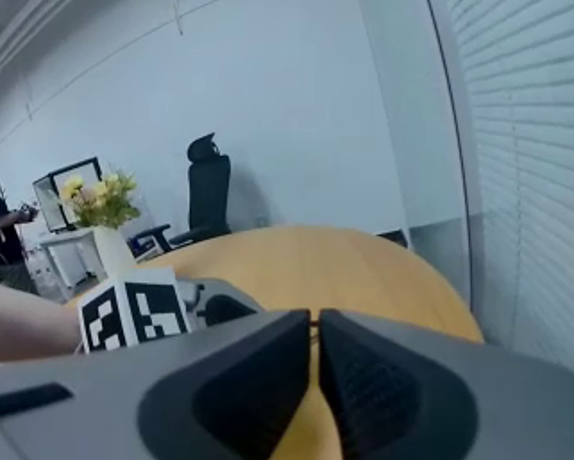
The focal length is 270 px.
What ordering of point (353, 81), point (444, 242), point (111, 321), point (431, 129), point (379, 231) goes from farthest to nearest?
point (379, 231) → point (353, 81) → point (444, 242) → point (431, 129) → point (111, 321)

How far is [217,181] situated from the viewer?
1.672 meters

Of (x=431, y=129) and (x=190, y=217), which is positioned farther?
(x=190, y=217)

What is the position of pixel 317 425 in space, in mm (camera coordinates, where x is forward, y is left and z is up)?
(277, -29, -217)

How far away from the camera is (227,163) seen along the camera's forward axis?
1.606m

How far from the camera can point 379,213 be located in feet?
6.432

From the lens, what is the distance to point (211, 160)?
1.712 metres

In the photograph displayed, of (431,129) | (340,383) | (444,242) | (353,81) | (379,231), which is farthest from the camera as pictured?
(379,231)

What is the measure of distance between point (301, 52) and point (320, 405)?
1.944 metres

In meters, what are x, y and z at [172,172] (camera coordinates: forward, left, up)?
(2.242, 1.004, 0.471)

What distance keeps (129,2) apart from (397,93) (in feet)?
8.319

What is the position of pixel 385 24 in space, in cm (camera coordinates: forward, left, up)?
(78.5, -36.5, 76.0)

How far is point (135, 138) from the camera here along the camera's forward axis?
2.213 meters

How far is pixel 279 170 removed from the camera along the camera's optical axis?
2.009 metres

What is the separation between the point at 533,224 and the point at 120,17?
121.74 inches

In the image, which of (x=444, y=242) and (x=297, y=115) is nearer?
(x=444, y=242)

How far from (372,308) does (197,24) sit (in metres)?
2.303

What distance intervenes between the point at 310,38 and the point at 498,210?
173.9 cm

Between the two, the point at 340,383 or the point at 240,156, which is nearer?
the point at 340,383

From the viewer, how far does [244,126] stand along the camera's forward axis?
193.3 centimetres

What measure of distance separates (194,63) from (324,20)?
1073mm

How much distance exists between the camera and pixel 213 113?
1952 millimetres

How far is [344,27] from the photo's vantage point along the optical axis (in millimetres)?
1466
